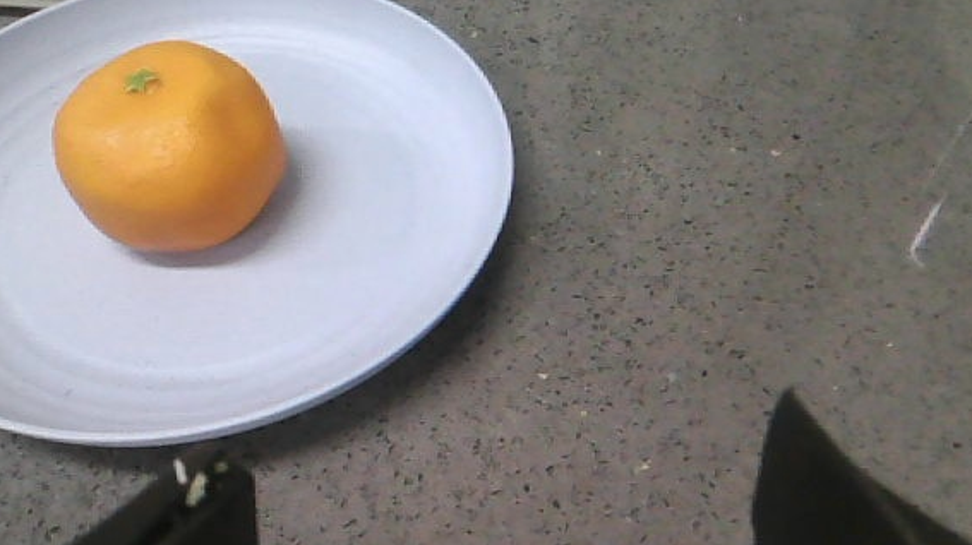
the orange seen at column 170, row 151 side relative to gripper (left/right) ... Left
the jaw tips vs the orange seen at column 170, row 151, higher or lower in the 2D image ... Lower
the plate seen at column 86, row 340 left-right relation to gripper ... Left
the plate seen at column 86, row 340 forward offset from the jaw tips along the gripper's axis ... 159mm
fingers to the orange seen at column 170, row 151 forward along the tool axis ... 162mm
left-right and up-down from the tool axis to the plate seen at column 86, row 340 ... Left: 137mm; down: 52mm
